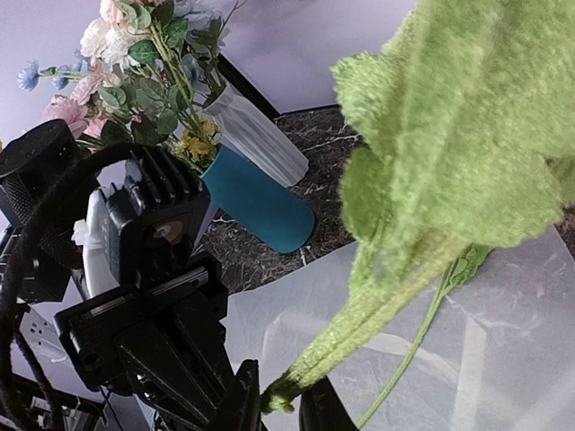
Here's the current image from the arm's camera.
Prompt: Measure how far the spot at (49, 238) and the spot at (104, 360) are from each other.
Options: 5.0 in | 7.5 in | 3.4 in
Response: 3.4 in

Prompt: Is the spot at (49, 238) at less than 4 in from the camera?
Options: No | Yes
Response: No

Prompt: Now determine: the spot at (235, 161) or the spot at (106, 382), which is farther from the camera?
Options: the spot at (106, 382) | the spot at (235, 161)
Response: the spot at (235, 161)

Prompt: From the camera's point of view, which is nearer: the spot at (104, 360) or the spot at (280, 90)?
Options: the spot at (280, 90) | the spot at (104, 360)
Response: the spot at (104, 360)

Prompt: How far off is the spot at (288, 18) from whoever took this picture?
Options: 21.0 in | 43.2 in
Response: 21.0 in

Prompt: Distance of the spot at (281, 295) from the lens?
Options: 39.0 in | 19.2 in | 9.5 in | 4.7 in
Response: 19.2 in

